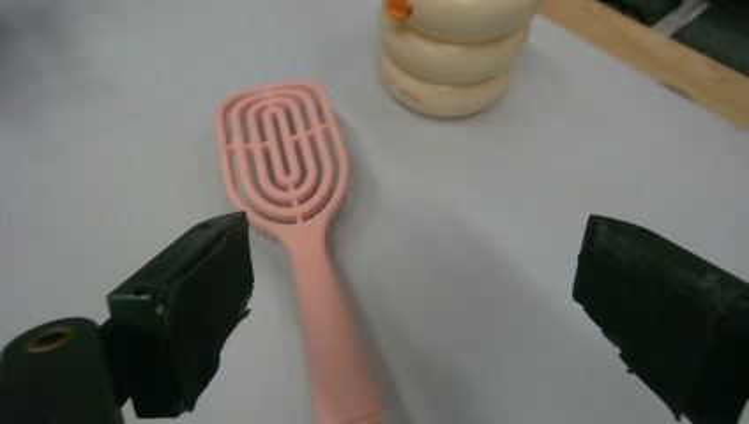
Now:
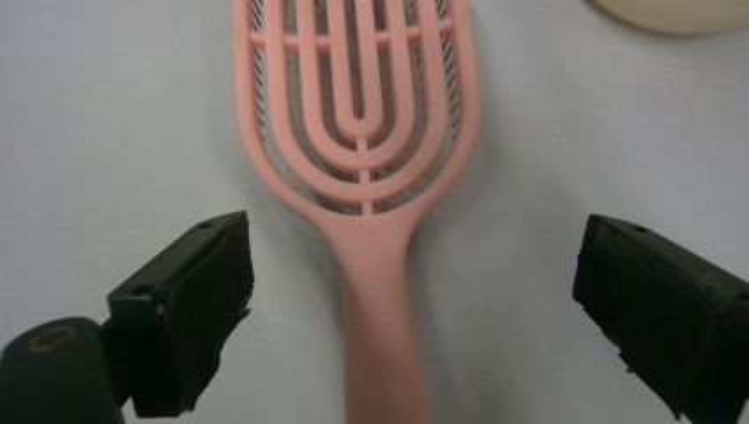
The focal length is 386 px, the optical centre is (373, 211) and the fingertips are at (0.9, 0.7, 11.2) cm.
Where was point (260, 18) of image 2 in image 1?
[231, 139]
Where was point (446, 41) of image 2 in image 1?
[326, 134]
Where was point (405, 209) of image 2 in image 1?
[320, 216]
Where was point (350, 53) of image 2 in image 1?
[279, 147]
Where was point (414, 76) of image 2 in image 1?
[313, 153]
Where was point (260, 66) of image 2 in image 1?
[233, 160]
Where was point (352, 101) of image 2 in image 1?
[283, 168]
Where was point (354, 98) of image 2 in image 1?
[284, 166]
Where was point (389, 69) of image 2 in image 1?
[300, 152]
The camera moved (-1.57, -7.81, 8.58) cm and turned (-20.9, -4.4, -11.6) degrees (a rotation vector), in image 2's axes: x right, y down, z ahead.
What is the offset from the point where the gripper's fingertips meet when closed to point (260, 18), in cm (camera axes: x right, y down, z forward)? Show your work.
Match in image 1: (231, 139)
Lens distortion: small
Corrected for the turn = (231, 139) rotated by (20.9, 4.4, 11.6) degrees = (279, -50)
Parallax in y = -50 - 18 = -68 px
Pixels from centre = -50 - 211 = -261 px
Depth = (focal length * move down - pixels from centre * move ahead) / parallax = (386 * (-7.81) - (-261) * 8.58) / (-68) = (-3014.66 - (-2239.38)) / (-68) = -775.28 / (-68) = 11.4 cm
Right of the camera = (x - centre x) * depth / focal length = (260 - 373) * 11.4 / 386 = -3.3 cm
Down from the camera = (y - centre y) * depth / focal length = (18 - 211) * 11.4 / 386 = -5.7 cm
Offset = (right, down, depth) - fingertips = (-3.3, -5.7, 11.4) - (0.9, 0.7, 11.2) = (-4.2, -6.4, 0.2) cm
If I closed now, would that point be between the fingertips? no
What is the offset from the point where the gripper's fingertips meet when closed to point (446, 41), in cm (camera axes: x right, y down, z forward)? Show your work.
Match in image 1: (326, 134)
Lens distortion: small
Corrected for the turn = (326, 134) rotated by (20.9, 4.4, 11.6) degrees = (386, -37)
Parallax in y = -37 - 41 = -78 px
Pixels from centre = -37 - 211 = -248 px
Depth = (focal length * move down - pixels from centre * move ahead) / parallax = (386 * (-7.81) - (-248) * 8.58) / (-78) = (-3014.66 - (-2127.84)) / (-78) = -886.82 / (-78) = 11.4 cm
Right of the camera = (x - centre x) * depth / focal length = (446 - 373) * 11.4 / 386 = 2.2 cm
Down from the camera = (y - centre y) * depth / focal length = (41 - 211) * 11.4 / 386 = -5.0 cm
Offset = (right, down, depth) - fingertips = (2.2, -5.0, 11.4) - (0.9, 0.7, 11.2) = (1.3, -5.7, 0.2) cm
If I closed now, would that point be between the fingertips? no
